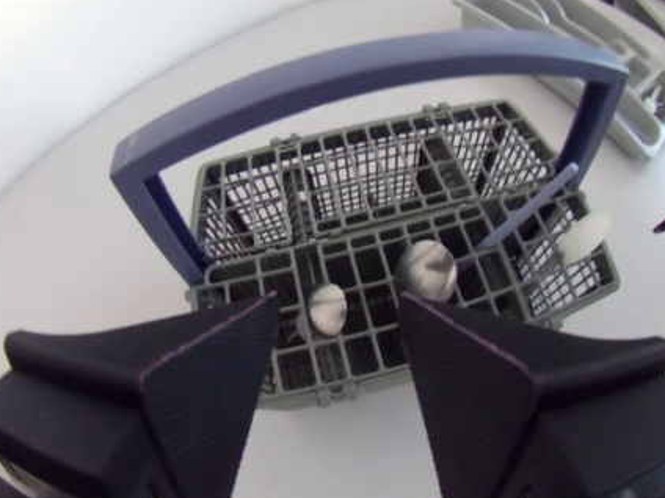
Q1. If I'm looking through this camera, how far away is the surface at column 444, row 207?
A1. The surface at column 444, row 207 sits about 17 cm away.

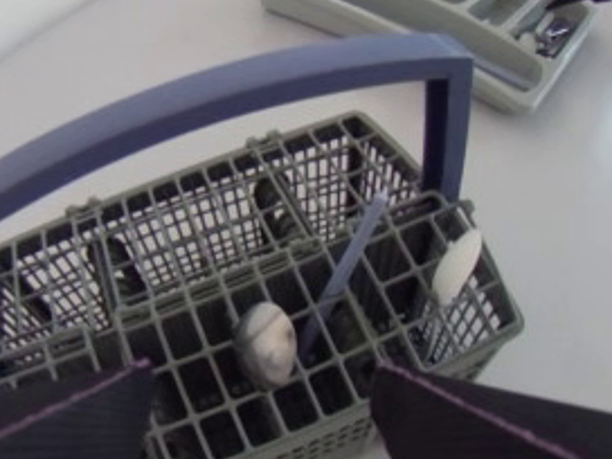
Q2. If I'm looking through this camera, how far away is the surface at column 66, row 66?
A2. The surface at column 66, row 66 sits about 53 cm away.

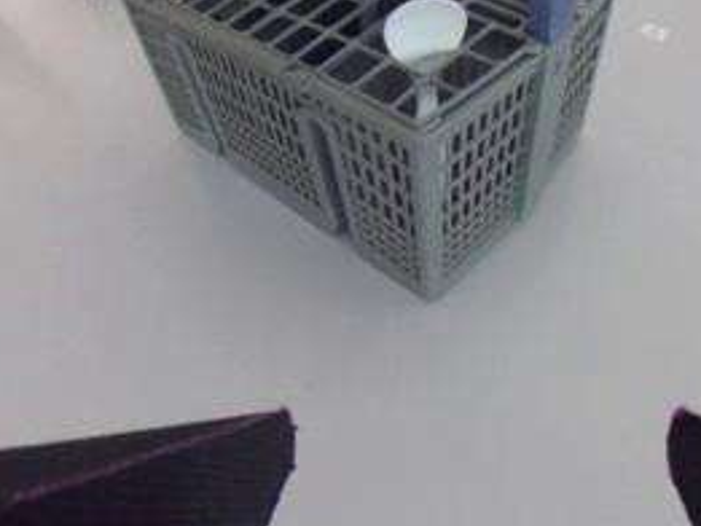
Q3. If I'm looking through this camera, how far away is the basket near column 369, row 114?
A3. The basket near column 369, row 114 sits about 20 cm away.

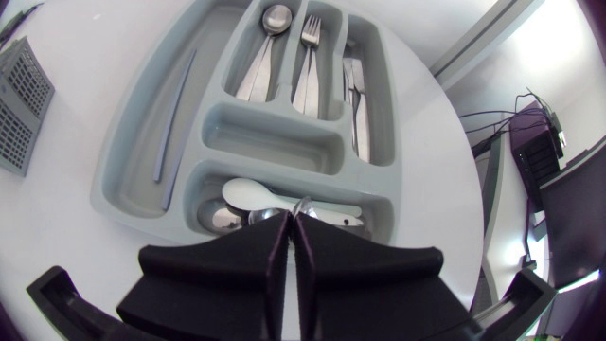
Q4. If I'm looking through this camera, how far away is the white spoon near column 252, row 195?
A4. The white spoon near column 252, row 195 sits about 17 cm away.

